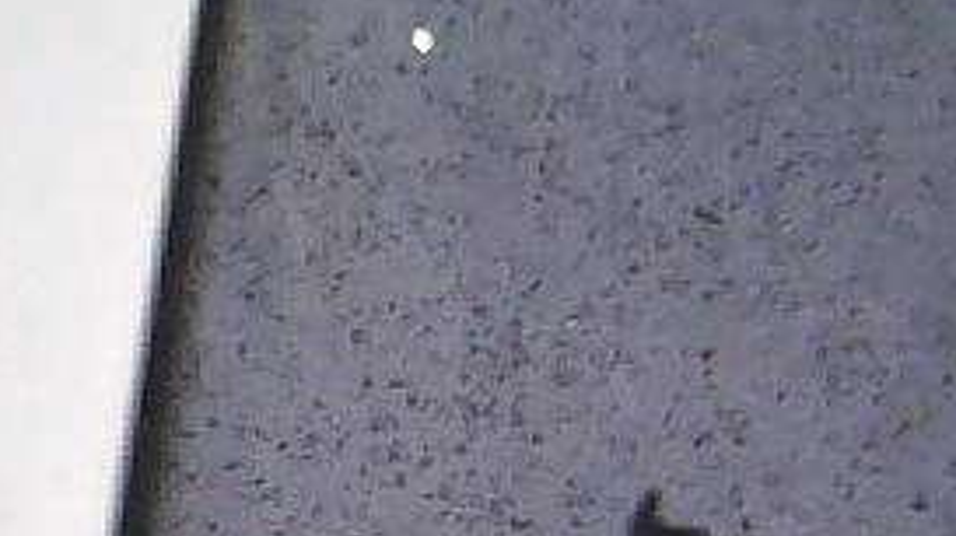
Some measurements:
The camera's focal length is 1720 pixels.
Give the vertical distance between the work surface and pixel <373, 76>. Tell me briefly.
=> Its height is 0.0 centimeters.
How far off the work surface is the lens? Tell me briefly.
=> The camera is at 27.7 centimeters.
